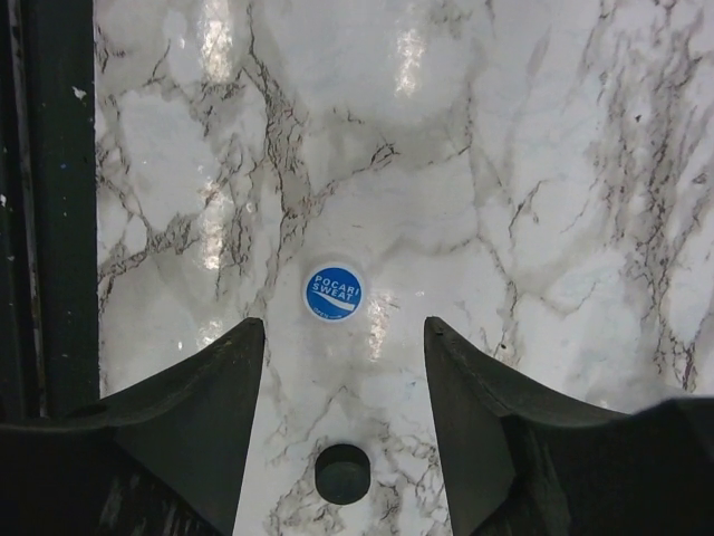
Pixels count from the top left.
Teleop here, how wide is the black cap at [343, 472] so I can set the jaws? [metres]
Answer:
0.029 m
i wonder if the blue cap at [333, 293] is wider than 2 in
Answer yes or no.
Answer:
no
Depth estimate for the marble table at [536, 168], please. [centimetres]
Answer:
19.9 cm
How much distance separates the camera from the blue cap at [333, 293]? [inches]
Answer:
7.6 in
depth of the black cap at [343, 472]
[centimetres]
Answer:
22.6 cm
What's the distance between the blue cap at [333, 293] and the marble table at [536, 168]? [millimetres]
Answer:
108 mm
